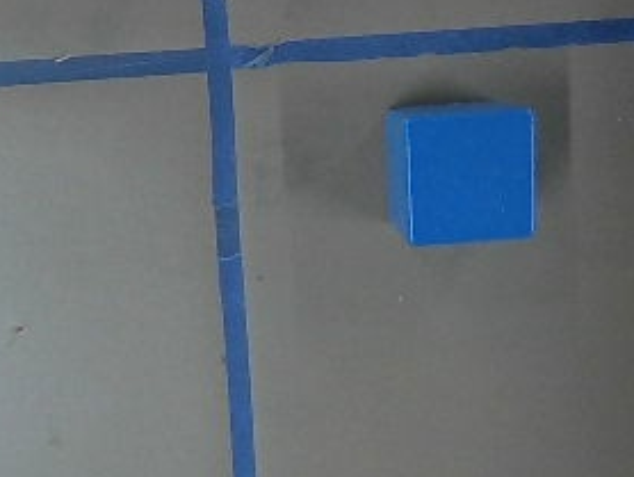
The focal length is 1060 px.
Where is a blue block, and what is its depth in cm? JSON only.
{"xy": [459, 160], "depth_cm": 39.7}
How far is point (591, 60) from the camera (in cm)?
43.9
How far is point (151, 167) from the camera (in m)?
0.45
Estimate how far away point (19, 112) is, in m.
0.44
